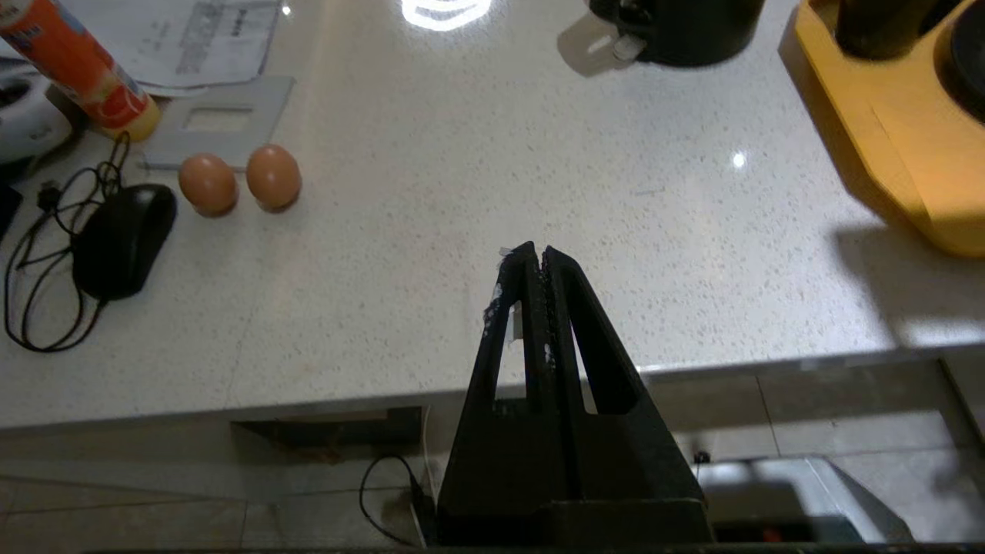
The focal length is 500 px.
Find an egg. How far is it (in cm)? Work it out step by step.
Pixel: (272, 166)
Endpoints: (259, 148), (288, 206)
Span in the image = √((288 - 259)² + (206 - 148)²) = 65 px
True span ≈ 5.6 cm
Distance from the camera = focal length × true span / span in the image = 500 × 5.6 / 65 = 43.1 cm
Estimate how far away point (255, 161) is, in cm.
43.9
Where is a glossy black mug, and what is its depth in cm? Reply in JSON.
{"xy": [696, 31], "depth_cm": 44.8}
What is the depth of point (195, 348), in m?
0.409
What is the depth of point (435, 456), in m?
1.181
